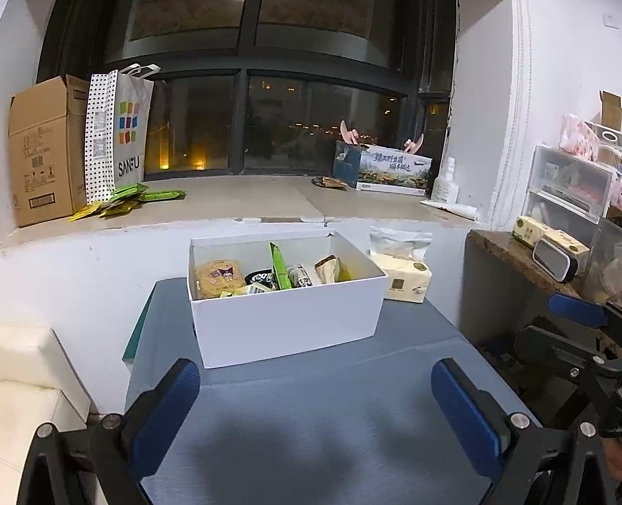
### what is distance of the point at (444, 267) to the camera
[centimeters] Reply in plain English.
Seen from the camera, the point at (444, 267) lies at a depth of 78.5 cm.

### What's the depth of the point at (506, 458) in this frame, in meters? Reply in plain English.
The range from the camera to the point at (506, 458) is 0.049 m.

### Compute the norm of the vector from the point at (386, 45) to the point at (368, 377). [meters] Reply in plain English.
The point at (368, 377) lies at a distance from the point at (386, 45) of about 1.269 m.

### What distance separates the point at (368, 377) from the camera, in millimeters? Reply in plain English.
The estimated depth of the point at (368, 377) from the camera is 372 mm.

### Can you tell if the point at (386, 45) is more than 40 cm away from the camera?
yes

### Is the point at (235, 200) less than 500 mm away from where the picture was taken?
no

